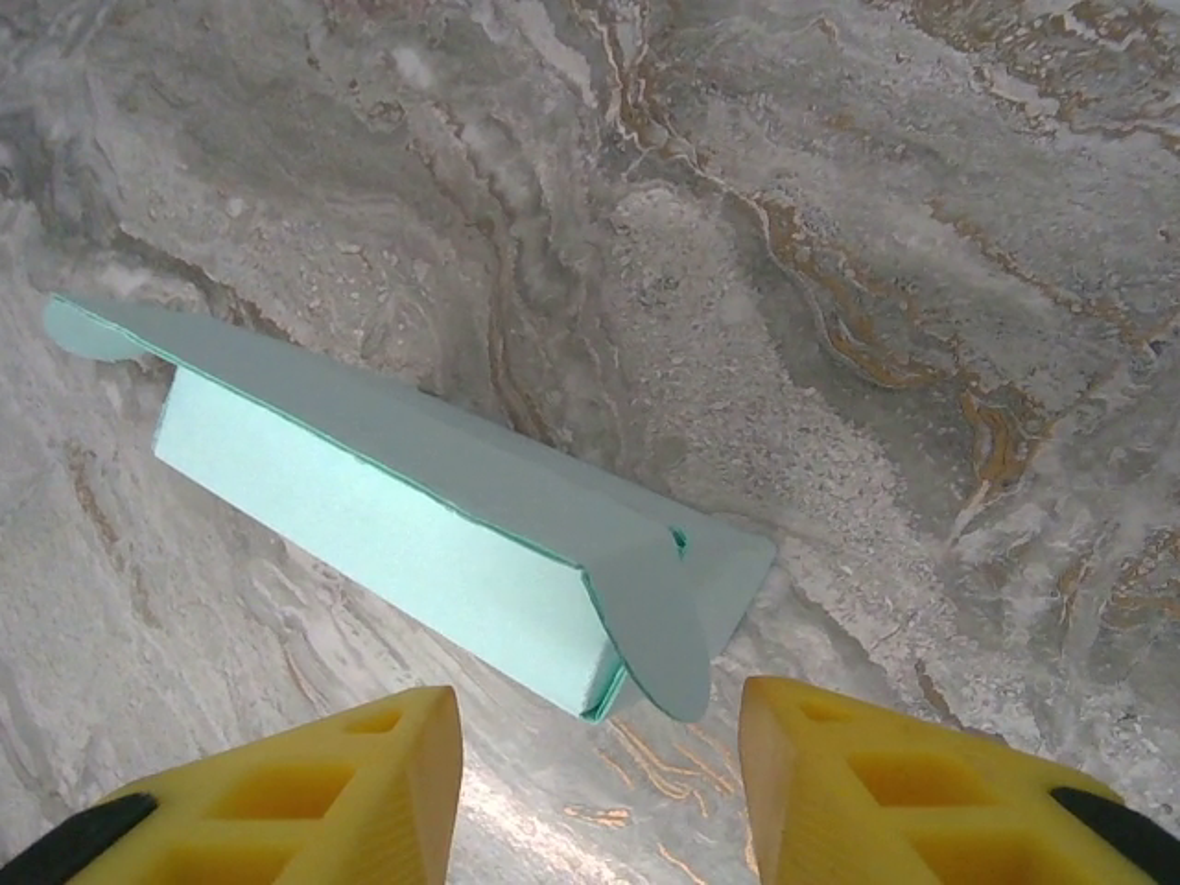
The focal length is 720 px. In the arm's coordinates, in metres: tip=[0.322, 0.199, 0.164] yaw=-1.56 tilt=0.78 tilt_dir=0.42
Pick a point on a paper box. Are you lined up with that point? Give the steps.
Paper box: at (633, 576)
Spot straight below the gripper: (663, 697)
Gap right in the image ≈ -0.003 m
Gap up in the image ≈ 0.020 m
Image right, in the arm's axes = (cos(yaw), sin(yaw)) = (cos(-1.56), sin(-1.56)) = (0.011, -1.000)
Image up, in the arm's axes = (-sin(yaw), cos(yaw)) = (1.000, 0.011)
Move = gap right × image right + gap up × image up = -0.003 × (0.011, -1.000) + 0.020 × (1.000, 0.011) = (0.020, 0.003) m
Goal = tip + move = (0.322, 0.199) + (0.020, 0.003) = (0.342, 0.202) m
Distance to move = √(0.020² + 0.003²) = 0.02022 m
Lined up (within 0.02 m)? 0.02022 ≥ 0.02, so no
